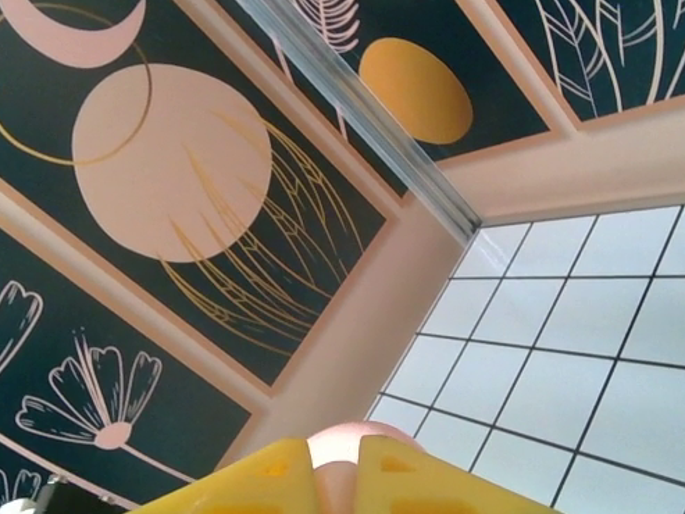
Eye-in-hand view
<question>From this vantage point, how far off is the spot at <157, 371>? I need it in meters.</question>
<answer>0.672 meters.</answer>
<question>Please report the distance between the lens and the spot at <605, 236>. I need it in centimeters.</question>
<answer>65.3 centimeters.</answer>
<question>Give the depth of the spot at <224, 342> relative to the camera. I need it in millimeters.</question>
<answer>718 millimeters.</answer>
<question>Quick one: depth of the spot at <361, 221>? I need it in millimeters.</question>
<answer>834 millimeters.</answer>
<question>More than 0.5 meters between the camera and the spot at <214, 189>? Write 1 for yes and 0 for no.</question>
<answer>1</answer>
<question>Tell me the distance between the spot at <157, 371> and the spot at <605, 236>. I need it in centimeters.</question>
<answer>56.4 centimeters.</answer>
